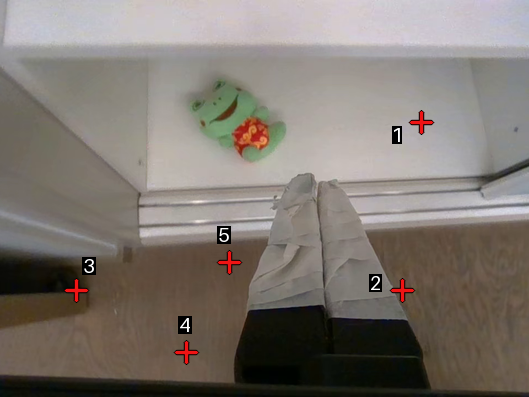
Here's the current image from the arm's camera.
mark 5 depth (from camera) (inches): 31.6
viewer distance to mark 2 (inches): 32.3
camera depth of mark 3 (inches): 29.7
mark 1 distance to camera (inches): 32.9
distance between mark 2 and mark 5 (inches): 15.7
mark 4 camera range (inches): 29.5
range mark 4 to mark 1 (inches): 28.4
